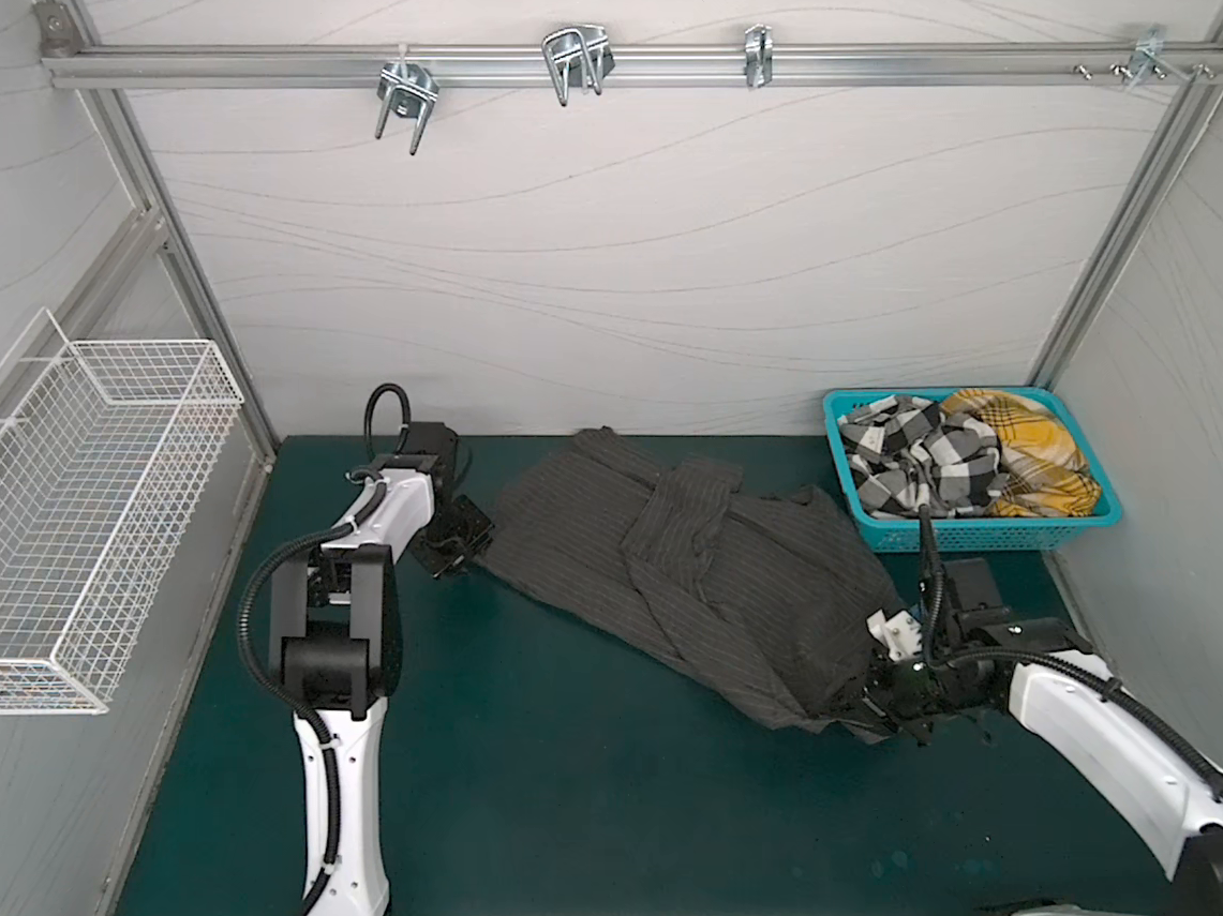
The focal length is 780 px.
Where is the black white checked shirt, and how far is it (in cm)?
(910, 456), 111.7 cm
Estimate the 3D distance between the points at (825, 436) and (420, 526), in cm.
60.5
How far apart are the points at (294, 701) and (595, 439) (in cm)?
71.0
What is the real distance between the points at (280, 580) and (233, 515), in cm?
64.7
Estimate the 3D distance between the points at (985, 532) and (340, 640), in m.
0.840
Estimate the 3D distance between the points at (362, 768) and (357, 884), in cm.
9.8
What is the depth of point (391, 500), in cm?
74.2
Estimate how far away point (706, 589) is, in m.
1.053
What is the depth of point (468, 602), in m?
1.094
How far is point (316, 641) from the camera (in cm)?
62.7
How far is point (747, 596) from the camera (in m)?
1.052
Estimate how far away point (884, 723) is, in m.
0.773
